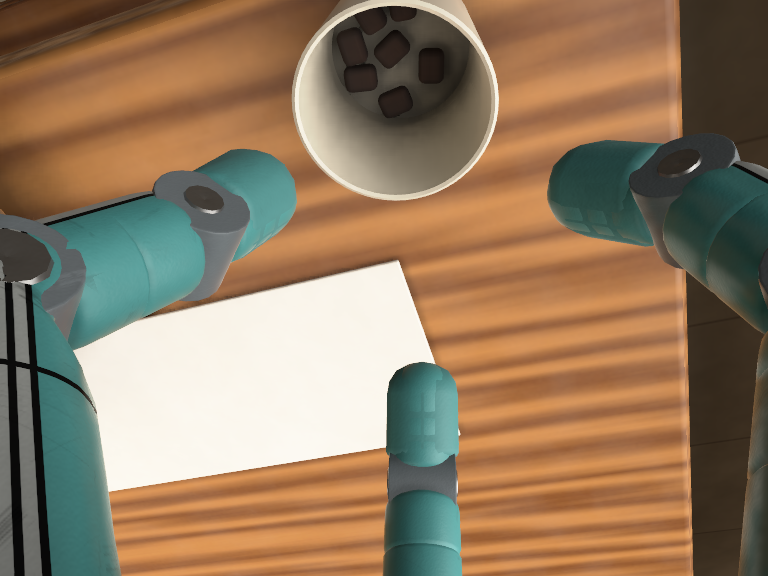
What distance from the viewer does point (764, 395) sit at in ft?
0.213

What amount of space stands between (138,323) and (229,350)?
2.65 inches

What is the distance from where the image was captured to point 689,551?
59.2cm

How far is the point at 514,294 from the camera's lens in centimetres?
41.4

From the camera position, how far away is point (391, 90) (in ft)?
1.050

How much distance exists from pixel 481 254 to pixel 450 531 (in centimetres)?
27.4

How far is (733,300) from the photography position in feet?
0.268

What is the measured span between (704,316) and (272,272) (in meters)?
1.473

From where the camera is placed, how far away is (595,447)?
50.5 cm

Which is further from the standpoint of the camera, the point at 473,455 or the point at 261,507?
the point at 261,507

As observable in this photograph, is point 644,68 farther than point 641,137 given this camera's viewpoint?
No

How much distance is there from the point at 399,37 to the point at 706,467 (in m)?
2.046

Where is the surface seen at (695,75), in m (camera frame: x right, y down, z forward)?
(0.620, -0.423, 1.212)

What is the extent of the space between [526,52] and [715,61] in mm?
1096

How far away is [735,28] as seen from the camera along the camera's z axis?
115.6cm

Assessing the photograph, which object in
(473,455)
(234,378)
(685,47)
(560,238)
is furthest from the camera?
(685,47)

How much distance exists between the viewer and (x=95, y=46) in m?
0.329

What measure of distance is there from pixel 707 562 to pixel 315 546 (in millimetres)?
2212

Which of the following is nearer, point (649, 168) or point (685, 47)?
point (649, 168)

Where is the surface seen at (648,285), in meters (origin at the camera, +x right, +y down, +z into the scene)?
(0.176, -0.002, 0.404)

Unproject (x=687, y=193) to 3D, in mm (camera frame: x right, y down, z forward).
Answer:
(45, -14, 91)

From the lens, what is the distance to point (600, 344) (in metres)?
0.437

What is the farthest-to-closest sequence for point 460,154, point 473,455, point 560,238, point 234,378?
point 473,455 → point 234,378 → point 560,238 → point 460,154
